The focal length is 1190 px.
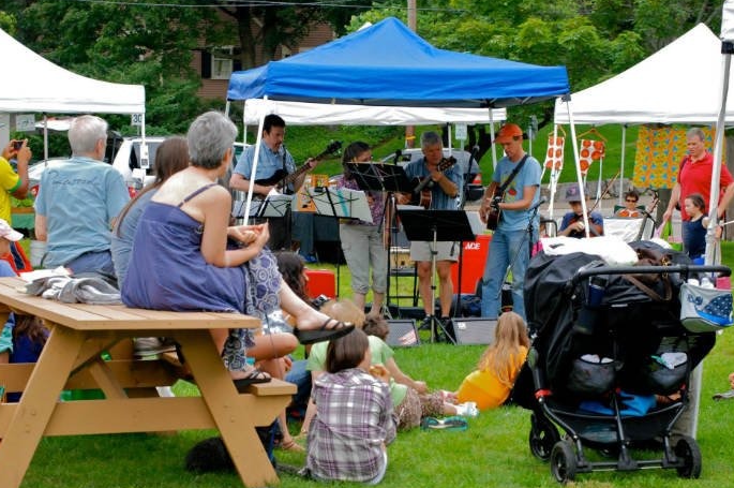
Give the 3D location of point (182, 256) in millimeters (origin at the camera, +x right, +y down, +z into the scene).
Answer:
(-851, 59, 5480)

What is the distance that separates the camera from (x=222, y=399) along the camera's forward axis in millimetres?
5614

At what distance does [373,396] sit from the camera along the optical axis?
5950mm

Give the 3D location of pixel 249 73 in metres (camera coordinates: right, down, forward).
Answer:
(-1.05, -1.51, 10.54)

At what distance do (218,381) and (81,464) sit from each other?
47.7 inches

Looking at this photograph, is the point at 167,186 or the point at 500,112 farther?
the point at 500,112

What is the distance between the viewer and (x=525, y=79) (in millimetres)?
9952

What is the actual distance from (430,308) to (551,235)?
395cm

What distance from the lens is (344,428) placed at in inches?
232

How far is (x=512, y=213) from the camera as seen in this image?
10.9 metres

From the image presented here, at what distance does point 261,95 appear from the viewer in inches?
374

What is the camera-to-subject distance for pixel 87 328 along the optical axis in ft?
16.5

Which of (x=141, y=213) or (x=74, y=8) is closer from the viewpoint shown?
(x=141, y=213)

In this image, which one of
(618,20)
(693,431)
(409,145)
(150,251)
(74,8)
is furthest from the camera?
(74,8)

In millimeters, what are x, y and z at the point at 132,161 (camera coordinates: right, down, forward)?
(-4798, -1687, 24278)

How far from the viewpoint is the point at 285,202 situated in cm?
1182

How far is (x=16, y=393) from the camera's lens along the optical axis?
22.4ft

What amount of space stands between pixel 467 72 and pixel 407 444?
3.99 meters

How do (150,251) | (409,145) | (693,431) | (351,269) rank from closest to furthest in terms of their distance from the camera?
(150,251)
(693,431)
(351,269)
(409,145)

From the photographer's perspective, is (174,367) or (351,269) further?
(351,269)

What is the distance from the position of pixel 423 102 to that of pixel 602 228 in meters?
2.60

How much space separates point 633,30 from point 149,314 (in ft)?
58.4

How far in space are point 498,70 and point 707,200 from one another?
4.83 m
